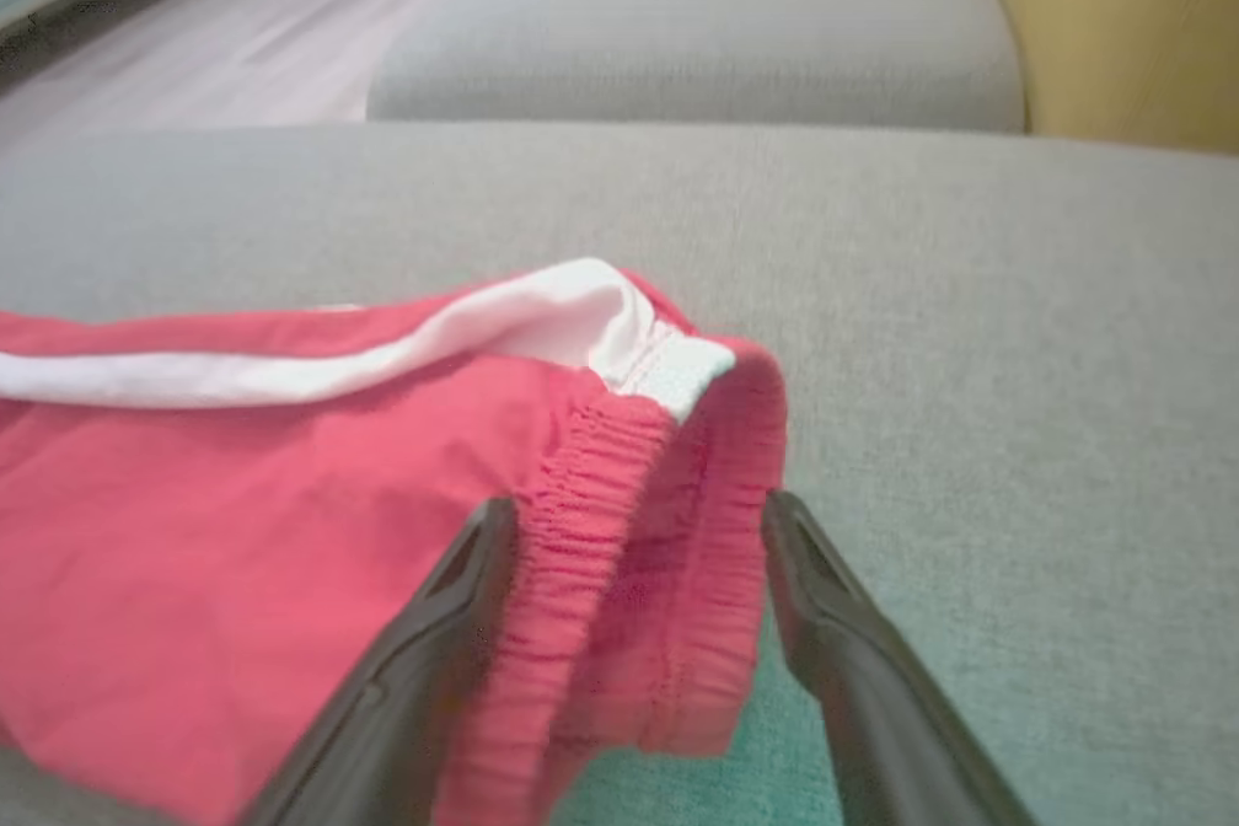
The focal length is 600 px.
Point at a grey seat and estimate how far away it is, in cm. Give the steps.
Position in the image: (734, 48)
Edges: (397, 40), (1014, 52)
Size in the image = √((1014 − 397)² + (52 − 40)²) = 617 px
Physical size ≈ 51.3 cm
Distance = focal length × physical size ÷ size in the image = 600 × 51.3 ÷ 617 = 49.9 cm
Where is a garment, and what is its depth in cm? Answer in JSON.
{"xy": [161, 499], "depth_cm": 17.3}
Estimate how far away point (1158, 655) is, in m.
0.137
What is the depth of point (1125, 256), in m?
0.219
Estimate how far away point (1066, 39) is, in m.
0.423
